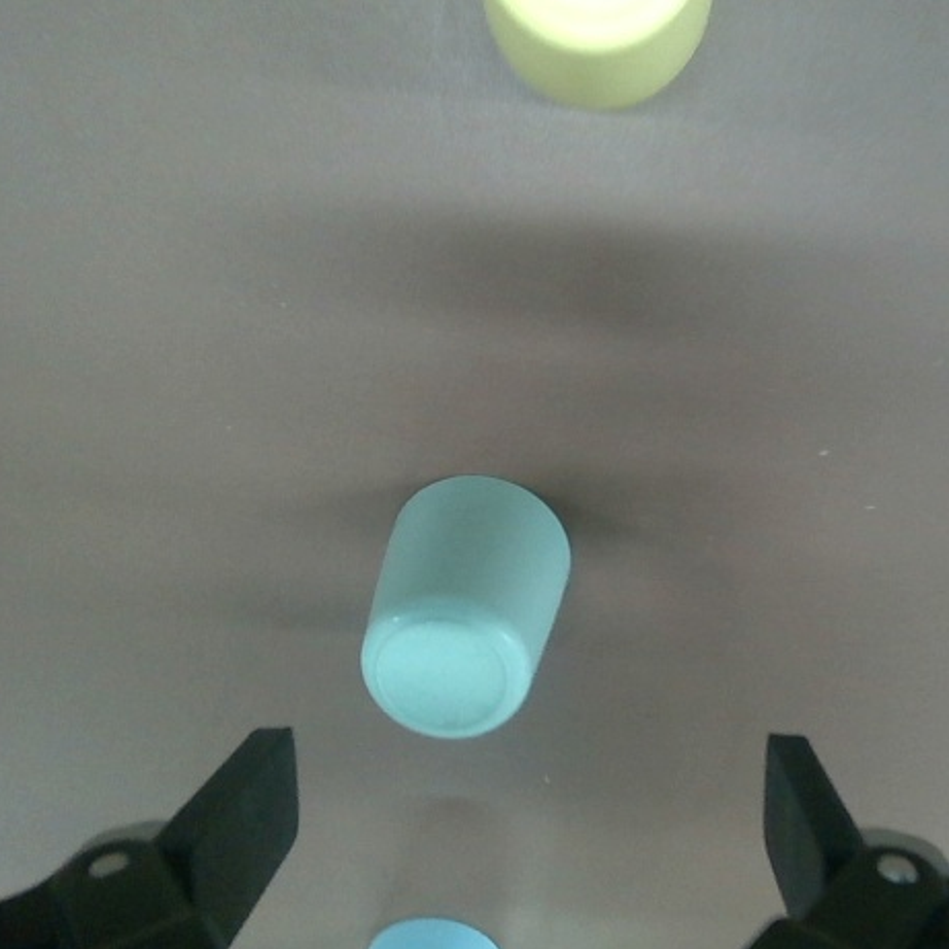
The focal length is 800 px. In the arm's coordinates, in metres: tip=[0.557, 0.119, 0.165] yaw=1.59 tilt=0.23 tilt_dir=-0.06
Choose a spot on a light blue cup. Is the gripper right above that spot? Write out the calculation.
Light blue cup: at (474, 571)
Going straight down, the gripper lands at: (568, 469)
Gap right in the picture ≈ -0.030 m
Gap up in the picture ≈ -0.013 m
Picture right, in the arm's axes = (cos(yaw), sin(yaw)) = (cos(1.59), sin(1.59)) = (-0.019, 1.000)
Picture up, in the arm's axes = (-sin(yaw), cos(yaw)) = (-1.000, -0.019)
Move = gap right · picture right + gap up · picture up = -0.030 · (-0.019, 1.000) + (-0.013) · (-1.000, -0.019) = (0.014, -0.030) m
Target = tip + move = (0.557, 0.119) + (0.014, -0.030) = (0.571, 0.089) m
Distance to move = √(0.014² + (-0.030)²) = 0.033 m
Lined up (within 0.02 m)? 0.033 ≥ 0.02, so no
